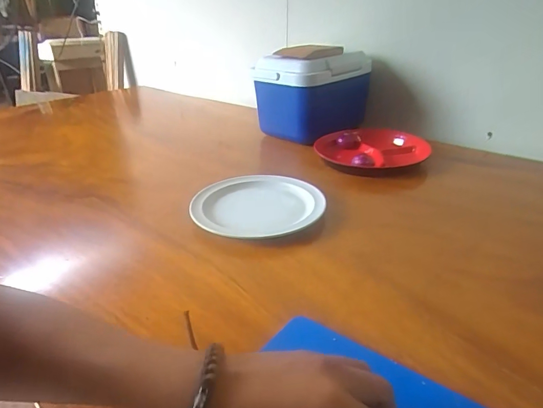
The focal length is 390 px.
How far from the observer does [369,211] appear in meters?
0.644

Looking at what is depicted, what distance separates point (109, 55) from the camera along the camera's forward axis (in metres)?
1.810

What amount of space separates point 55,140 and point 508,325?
107.5 centimetres

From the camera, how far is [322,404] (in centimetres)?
23.5

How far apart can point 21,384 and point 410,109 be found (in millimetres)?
915

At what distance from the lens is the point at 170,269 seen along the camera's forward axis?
1.710 feet

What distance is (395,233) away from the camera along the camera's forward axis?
0.575 meters

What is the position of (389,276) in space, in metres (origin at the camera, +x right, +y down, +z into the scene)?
(0.149, 0.091, 0.495)

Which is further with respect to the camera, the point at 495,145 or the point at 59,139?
the point at 59,139

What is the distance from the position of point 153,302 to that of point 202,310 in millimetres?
66

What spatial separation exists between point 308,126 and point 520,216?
51.8 centimetres

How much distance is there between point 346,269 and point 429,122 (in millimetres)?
583

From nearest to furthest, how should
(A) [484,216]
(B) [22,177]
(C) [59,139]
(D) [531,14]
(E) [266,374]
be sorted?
(E) [266,374]
(A) [484,216]
(B) [22,177]
(C) [59,139]
(D) [531,14]

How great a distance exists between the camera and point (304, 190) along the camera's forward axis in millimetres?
680

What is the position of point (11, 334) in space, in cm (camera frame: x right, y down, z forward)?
(-19.1, 9.6, 28.5)

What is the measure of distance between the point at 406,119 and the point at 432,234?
0.476 meters

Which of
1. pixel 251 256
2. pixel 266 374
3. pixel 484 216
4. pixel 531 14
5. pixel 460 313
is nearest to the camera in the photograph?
pixel 266 374

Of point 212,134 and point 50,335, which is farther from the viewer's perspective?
point 212,134

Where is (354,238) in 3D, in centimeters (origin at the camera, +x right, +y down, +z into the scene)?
(12.3, 5.1, 57.5)

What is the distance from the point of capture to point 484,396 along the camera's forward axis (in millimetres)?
342

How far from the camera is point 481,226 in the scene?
1.904 ft

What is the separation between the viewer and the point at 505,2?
4.936ft

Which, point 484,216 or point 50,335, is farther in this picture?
point 484,216
